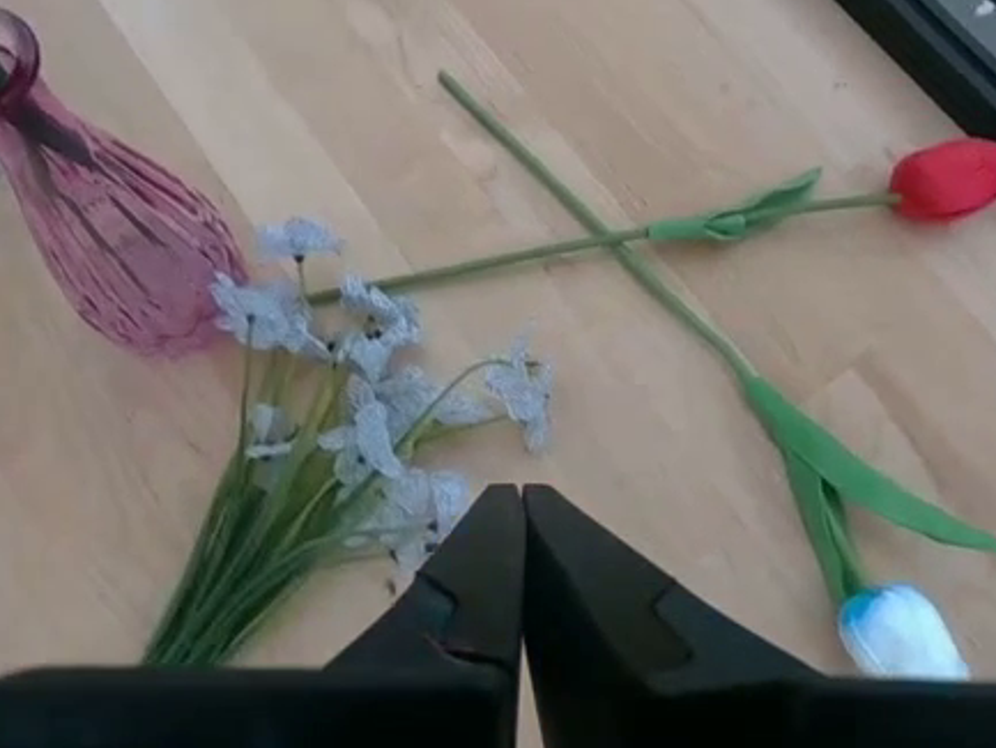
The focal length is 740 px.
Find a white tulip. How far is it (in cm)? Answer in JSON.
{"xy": [893, 629], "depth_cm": 25.7}
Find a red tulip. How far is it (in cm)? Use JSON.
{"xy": [953, 178], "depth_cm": 30.4}
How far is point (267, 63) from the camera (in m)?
0.351
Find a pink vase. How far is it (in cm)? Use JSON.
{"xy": [132, 235], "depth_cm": 25.3}
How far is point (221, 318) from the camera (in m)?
0.288
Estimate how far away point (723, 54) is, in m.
0.354
